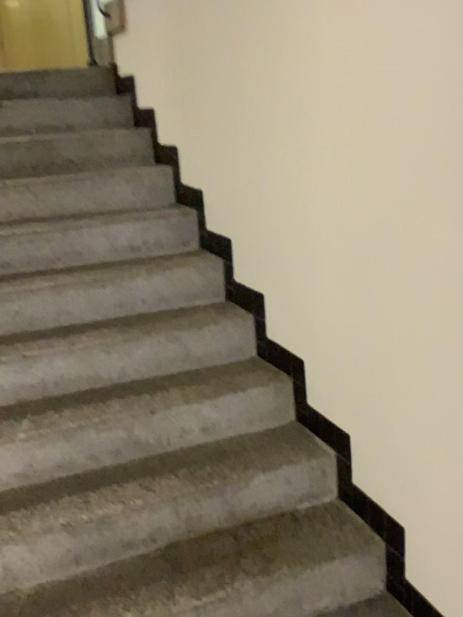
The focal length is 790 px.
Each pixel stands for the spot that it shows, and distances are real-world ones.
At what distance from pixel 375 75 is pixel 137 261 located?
62.9 inches

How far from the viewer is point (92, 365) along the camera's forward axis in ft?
9.02

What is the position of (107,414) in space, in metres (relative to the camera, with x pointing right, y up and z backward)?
(-0.41, -0.35, -2.60)

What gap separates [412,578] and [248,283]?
4.08ft

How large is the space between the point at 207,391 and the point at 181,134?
1265 mm

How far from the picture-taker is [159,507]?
231cm

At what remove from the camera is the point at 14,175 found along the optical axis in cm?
360

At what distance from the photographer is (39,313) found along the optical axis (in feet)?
9.55

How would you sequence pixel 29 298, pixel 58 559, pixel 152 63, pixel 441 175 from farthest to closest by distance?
1. pixel 152 63
2. pixel 29 298
3. pixel 58 559
4. pixel 441 175

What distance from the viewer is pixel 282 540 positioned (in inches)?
91.4

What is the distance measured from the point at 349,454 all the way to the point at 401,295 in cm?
66

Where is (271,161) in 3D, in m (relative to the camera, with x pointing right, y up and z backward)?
(0.13, 0.48, -2.58)

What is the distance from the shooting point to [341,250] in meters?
2.22

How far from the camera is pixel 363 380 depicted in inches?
87.5

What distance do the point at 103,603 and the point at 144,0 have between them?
2.66 m

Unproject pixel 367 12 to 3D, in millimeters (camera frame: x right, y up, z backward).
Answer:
(326, 708, -1899)

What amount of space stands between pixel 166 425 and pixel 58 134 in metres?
1.86

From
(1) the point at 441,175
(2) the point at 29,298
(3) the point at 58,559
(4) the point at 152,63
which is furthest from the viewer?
(4) the point at 152,63

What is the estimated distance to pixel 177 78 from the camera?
3.33m

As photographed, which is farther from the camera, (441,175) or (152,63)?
(152,63)

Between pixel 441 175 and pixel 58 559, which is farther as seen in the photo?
pixel 58 559

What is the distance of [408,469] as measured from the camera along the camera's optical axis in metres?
2.06

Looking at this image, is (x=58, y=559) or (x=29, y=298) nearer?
(x=58, y=559)
